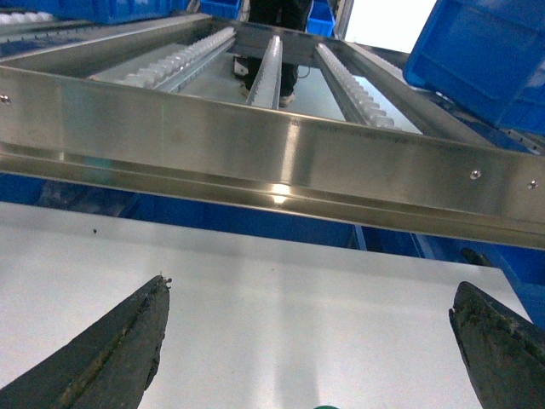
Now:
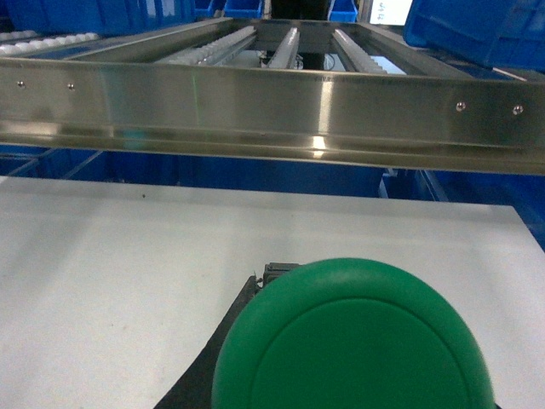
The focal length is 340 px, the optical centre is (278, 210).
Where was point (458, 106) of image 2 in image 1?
[473, 174]
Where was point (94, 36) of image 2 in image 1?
[48, 16]
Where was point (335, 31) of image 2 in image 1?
[319, 45]
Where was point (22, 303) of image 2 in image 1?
out of view
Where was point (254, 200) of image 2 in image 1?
[228, 246]
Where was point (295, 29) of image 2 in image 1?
[277, 38]
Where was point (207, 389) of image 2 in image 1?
on the gripper
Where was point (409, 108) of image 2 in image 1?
[421, 170]
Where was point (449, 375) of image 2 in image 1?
out of view
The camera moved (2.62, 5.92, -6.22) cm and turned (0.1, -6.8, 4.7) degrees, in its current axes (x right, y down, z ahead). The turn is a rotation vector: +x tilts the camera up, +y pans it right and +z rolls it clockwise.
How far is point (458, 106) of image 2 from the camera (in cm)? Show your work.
Same point in image 1: (473, 174)
Lens distortion: small
Without the rotation = (473, 174) rotated by (-0.1, 6.8, -4.7) degrees = (527, 153)
Parallax in x = 527 - 458 = 69 px
Pixels from centre = 527 - 278 = 249 px
Depth = (focal length * move right - pixels from centre * move ahead) / parallax = (340 * 2.62 - 249 * (-6.22)) / 69 = (890.8 - (-1548.78)) / 69 = 2439.58 / 69 = 35.4 cm
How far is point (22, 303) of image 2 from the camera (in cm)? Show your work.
Same point in image 1: out of view, so can't triangulate
Depth ~ 33.8 cm
